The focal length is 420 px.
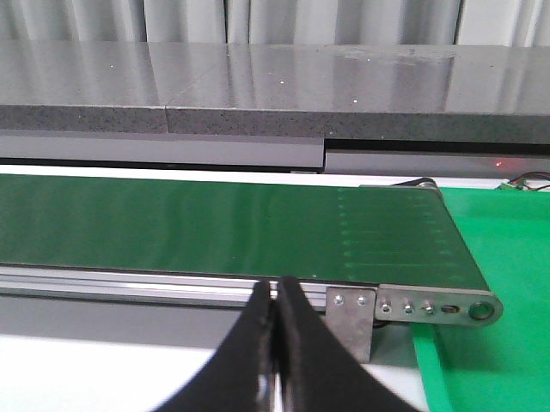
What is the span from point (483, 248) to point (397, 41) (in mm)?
843

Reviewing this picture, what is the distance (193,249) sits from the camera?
0.328 m

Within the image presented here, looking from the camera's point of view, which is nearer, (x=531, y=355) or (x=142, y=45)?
(x=531, y=355)

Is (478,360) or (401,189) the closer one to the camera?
(478,360)

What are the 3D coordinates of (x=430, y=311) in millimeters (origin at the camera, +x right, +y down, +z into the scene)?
(101, 76, 281)

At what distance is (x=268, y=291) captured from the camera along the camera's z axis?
0.347ft

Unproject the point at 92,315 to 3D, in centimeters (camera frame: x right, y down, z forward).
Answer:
(-16.2, 10.3, 36.9)

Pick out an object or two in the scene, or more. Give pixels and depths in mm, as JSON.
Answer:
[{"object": "green tray", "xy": [503, 284], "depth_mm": 383}]

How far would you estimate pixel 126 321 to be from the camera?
0.363m

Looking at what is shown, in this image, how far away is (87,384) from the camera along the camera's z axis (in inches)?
12.08

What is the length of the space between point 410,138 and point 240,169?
0.805ft

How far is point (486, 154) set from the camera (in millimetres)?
577

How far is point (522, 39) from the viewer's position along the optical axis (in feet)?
3.474

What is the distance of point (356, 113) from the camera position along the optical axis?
55.8 centimetres

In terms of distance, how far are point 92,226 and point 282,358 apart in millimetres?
314

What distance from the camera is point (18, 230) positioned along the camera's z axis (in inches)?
14.15

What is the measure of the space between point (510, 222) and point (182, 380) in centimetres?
38.4
